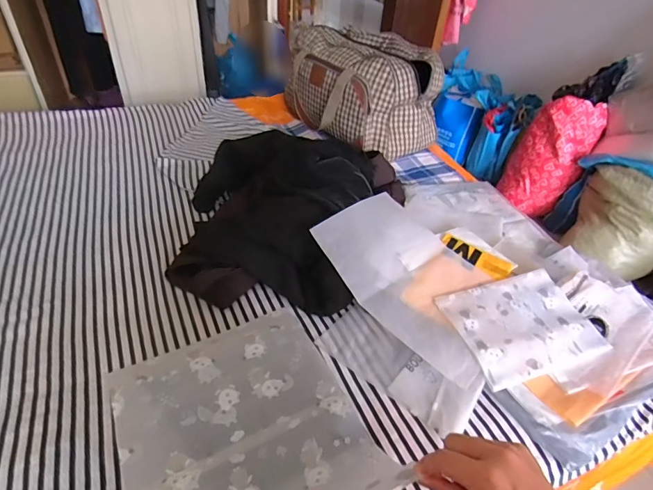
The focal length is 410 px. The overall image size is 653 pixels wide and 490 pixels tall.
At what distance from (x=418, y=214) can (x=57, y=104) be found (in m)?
1.867

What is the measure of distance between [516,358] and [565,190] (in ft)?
4.139

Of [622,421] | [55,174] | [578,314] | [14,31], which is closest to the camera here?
[622,421]

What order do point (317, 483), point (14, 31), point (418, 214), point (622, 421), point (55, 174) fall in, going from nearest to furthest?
point (317, 483)
point (622, 421)
point (418, 214)
point (55, 174)
point (14, 31)

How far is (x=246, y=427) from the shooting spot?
20.16 inches

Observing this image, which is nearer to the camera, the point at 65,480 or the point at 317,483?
the point at 317,483

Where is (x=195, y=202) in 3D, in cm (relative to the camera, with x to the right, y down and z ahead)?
(-34.7, -11.4, 108.1)

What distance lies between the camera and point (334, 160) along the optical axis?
0.885 metres

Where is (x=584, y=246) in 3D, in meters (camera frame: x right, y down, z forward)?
(0.965, 0.004, 1.524)

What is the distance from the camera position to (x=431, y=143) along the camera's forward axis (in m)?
1.344

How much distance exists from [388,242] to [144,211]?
633 millimetres

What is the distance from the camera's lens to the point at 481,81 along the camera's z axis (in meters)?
2.212

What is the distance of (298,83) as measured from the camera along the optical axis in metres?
1.332

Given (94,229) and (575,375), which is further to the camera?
(94,229)

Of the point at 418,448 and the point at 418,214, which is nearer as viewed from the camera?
the point at 418,448

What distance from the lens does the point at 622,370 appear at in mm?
729

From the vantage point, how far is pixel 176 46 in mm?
1816

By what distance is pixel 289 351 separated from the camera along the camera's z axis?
23.52 inches

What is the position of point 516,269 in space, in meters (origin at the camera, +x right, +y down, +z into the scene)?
(0.420, 0.053, 0.901)

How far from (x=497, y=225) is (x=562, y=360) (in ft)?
1.262

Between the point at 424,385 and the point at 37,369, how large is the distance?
2.246ft

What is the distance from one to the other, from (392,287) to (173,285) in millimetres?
461

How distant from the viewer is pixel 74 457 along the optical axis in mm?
600
